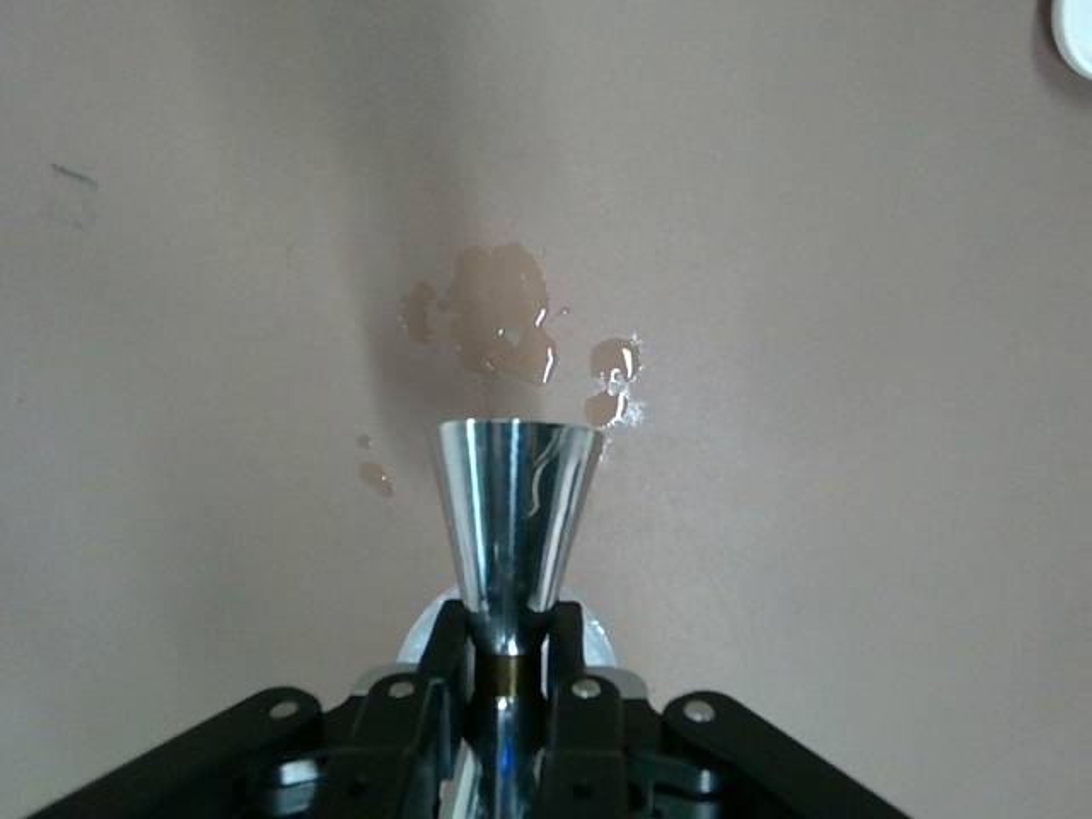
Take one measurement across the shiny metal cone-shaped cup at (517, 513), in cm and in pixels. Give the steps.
True size ≈ 5.1 cm
Edge pixels: (517, 420), (517, 654)
Apparent size = 654 - 420 = 234 px
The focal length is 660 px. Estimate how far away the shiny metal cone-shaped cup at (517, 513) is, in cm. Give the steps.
Distance = focal length × true size / apparent size = 660 × 5.1 / 234 = 14.4 cm
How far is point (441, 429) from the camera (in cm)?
14.5
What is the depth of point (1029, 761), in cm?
42.3
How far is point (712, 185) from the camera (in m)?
0.296
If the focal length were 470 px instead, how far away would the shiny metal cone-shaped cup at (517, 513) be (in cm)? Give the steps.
Distance = focal length × true size / apparent size = 470 × 5.1 / 234 = 10.2 cm
